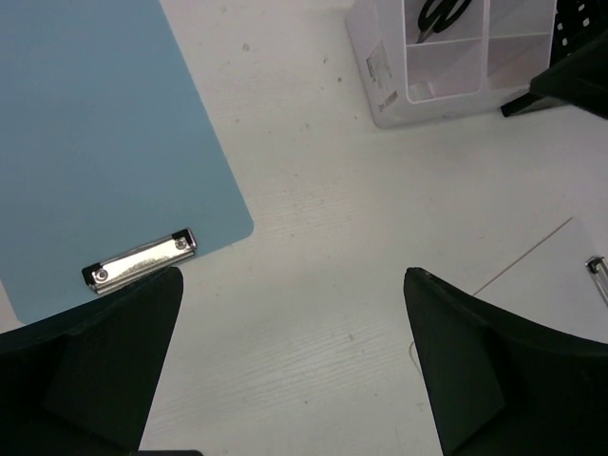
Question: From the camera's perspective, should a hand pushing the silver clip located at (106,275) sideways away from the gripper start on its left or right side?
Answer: Right

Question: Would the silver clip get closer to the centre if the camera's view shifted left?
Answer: Yes

